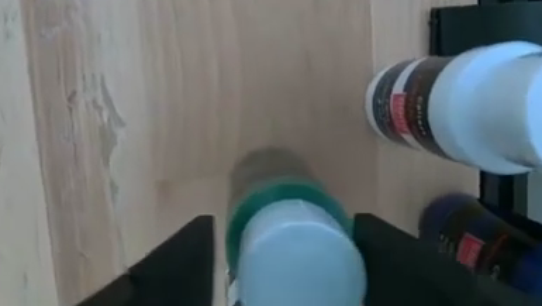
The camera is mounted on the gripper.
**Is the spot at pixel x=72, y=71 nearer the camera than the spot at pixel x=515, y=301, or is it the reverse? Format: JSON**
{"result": "spot at pixel x=515, y=301"}

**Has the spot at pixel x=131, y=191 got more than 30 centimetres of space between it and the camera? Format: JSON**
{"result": false}

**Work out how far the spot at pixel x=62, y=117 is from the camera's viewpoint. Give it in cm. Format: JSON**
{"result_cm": 18.5}

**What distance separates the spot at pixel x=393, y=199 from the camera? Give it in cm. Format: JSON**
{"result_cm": 20.7}

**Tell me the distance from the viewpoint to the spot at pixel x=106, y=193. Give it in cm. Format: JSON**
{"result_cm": 19.1}

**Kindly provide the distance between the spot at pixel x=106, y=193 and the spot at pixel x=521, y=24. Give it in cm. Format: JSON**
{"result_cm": 18.6}

